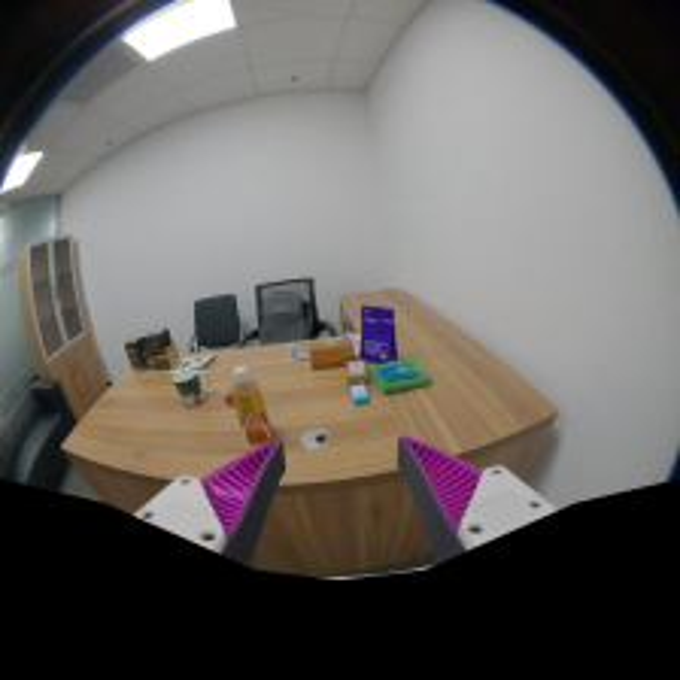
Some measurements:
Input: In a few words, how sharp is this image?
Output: Rather soft and low-resolution
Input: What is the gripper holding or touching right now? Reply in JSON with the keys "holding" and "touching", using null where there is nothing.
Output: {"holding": null, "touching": null}
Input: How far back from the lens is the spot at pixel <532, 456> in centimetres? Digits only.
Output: 59.9
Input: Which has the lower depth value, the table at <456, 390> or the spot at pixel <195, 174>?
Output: table at <456, 390>
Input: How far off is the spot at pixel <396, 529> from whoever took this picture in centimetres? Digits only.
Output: 63.6
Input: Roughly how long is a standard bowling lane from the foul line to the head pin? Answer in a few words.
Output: About 18 metres (60 feet)
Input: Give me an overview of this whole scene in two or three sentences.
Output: This is an office with plain white walls, where a large wood-finish desk holds a bottle of amber liquid, a cup, a purple package and several other small items. Dark office chairs stand behind the desk, and a tall cabinet with glass-panelled doors is on the left. Two gripper fingers with magenta ribbed parts reach in from the bottom of the view.
